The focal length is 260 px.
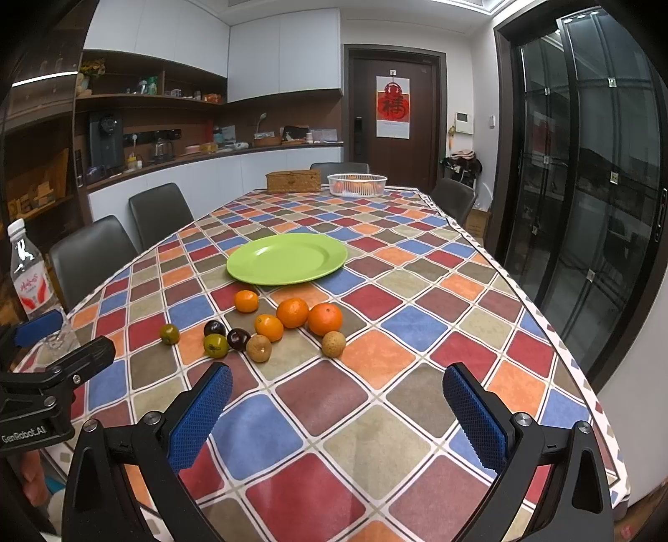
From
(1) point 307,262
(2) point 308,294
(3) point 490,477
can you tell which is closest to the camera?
(3) point 490,477

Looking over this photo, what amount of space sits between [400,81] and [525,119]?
4.265ft

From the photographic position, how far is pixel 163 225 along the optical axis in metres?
1.046

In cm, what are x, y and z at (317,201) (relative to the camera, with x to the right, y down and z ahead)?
(-7.7, -32.3, 93.5)

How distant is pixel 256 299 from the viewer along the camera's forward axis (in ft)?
1.101

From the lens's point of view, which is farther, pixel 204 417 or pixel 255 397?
pixel 255 397

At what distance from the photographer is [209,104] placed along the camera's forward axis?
63.22 inches

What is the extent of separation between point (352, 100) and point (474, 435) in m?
2.687

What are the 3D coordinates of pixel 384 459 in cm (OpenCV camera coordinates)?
(3.7, 13.7, 16.9)

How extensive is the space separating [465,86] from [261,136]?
2040 millimetres

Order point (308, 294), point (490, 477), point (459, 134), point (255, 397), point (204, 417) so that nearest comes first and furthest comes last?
1. point (204, 417)
2. point (490, 477)
3. point (255, 397)
4. point (308, 294)
5. point (459, 134)

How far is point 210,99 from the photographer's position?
1.621 metres

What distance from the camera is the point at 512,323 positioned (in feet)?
1.011

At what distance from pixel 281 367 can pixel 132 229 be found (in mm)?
1199

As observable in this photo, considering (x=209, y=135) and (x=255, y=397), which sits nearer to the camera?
(x=255, y=397)

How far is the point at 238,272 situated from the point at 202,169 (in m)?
1.503

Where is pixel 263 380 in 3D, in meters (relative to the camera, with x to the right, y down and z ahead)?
(-0.075, 0.094, 0.241)

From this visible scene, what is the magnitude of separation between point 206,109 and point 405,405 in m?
2.621

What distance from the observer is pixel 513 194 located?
1.566 metres

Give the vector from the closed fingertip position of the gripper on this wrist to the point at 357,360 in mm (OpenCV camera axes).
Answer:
(19, 41, 138)

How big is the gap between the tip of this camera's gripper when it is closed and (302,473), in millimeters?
114

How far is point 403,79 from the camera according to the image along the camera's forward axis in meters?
1.870

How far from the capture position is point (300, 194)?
1.085 metres

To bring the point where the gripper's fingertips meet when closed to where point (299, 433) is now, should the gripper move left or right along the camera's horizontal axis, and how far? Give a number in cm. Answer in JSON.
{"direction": "left", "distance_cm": 3.3}

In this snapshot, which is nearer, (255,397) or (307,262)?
(255,397)

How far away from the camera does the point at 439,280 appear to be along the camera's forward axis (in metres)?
0.414

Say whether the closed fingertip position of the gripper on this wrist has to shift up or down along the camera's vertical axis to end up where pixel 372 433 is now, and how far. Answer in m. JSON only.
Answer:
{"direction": "down", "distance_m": 0.087}
